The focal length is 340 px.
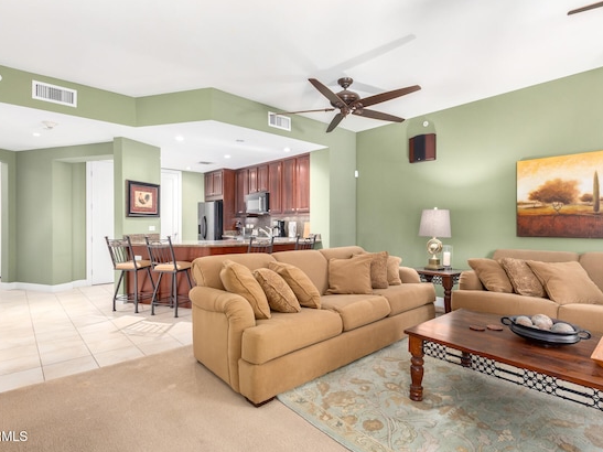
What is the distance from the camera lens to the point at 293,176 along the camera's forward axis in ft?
21.2

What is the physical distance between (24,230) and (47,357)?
4290mm

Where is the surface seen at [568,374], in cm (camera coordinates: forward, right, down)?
(166, 131, 73)

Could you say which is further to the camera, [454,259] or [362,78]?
[454,259]

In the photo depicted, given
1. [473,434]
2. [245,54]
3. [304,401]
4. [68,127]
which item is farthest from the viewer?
[68,127]

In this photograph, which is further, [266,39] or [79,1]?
[266,39]

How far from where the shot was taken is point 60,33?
115 inches

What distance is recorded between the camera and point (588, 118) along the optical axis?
3.64 metres

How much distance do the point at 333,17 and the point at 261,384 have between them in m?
2.80

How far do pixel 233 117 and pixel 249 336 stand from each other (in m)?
3.10

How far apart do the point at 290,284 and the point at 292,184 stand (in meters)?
3.88

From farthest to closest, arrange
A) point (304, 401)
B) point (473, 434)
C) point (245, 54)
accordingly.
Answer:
point (245, 54), point (304, 401), point (473, 434)

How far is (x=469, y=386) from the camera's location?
2434mm

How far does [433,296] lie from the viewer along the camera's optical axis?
382 centimetres

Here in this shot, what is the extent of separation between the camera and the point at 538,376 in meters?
1.91

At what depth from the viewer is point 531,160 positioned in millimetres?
3986

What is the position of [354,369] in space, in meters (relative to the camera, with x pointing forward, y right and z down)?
(2.71, 0.43, 1.16)

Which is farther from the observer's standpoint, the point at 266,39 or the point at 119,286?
the point at 119,286

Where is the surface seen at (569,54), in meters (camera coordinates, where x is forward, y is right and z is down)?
(3.30, 2.65, -1.70)

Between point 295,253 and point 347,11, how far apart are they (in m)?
2.18

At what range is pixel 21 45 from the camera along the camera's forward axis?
3.11 m

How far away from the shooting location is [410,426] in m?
1.97

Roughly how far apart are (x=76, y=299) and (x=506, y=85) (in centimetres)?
686
